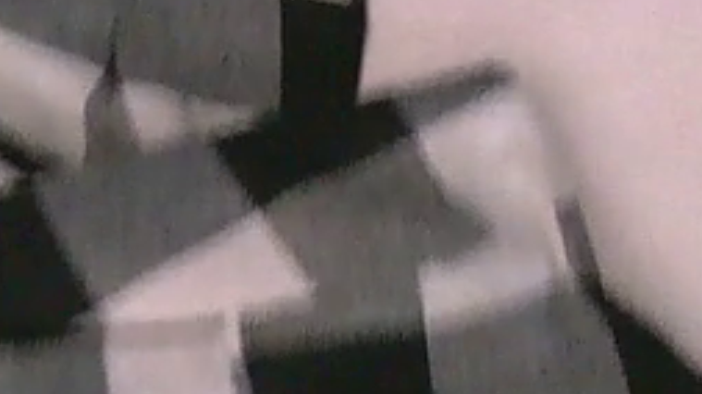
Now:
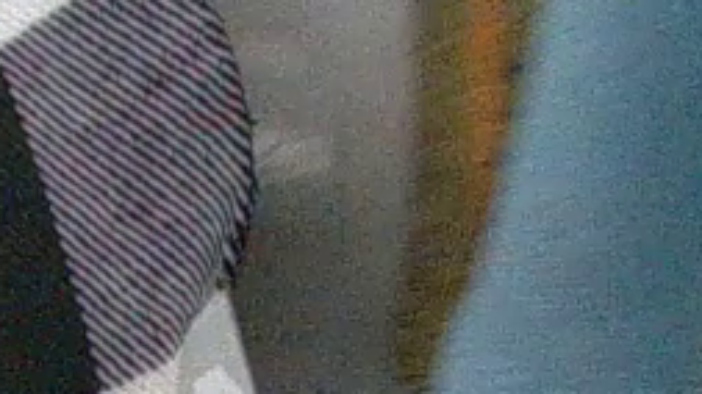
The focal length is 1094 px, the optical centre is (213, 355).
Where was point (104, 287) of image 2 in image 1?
out of view
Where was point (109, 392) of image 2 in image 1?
out of view
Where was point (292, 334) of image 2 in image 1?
out of view
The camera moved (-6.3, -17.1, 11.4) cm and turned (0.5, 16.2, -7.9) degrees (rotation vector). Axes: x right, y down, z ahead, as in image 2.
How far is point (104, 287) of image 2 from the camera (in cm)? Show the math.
Match in image 1: out of view, so can't triangulate
Estimated depth ≈ 11.4 cm
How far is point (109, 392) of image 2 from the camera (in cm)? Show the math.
Match in image 1: out of view, so can't triangulate
Estimated depth ≈ 11.5 cm
